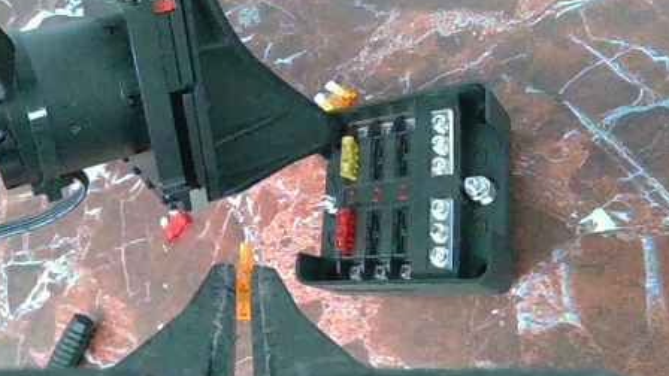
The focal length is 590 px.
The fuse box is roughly 81 mm across.
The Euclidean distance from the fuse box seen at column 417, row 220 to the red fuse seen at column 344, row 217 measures 34 mm.
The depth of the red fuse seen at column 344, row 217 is 265 mm.
